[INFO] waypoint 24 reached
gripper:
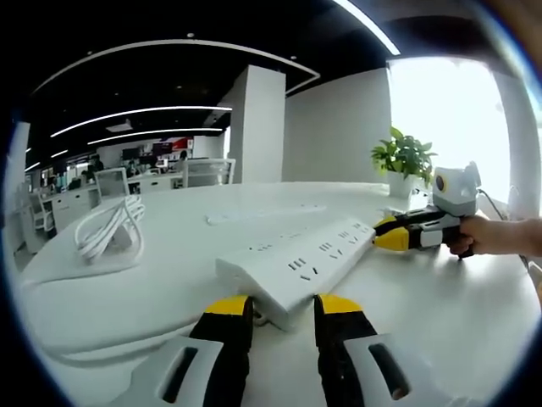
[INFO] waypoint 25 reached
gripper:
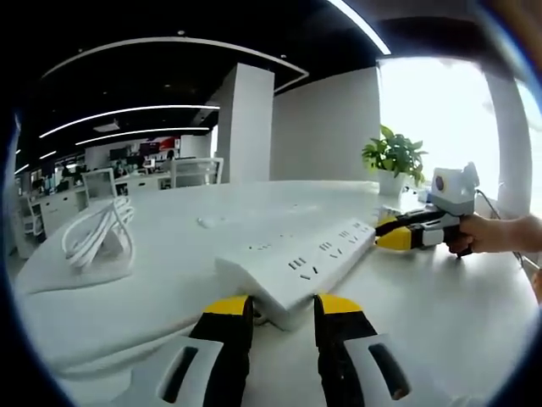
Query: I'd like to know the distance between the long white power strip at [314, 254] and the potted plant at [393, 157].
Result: 81.4 centimetres
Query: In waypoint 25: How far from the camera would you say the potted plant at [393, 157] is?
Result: 69.8 centimetres
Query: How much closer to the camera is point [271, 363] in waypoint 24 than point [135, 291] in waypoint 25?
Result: 3.8 centimetres
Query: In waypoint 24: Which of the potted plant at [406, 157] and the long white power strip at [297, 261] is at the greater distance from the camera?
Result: the potted plant
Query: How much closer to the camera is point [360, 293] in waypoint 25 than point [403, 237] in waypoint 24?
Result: 3.0 centimetres
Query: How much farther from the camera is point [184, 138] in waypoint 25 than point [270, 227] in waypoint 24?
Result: 407.2 centimetres
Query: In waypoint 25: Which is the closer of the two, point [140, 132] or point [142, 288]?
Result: point [142, 288]
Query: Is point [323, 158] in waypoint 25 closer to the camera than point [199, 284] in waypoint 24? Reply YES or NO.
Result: NO
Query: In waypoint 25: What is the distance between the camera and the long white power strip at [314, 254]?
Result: 15.3 centimetres
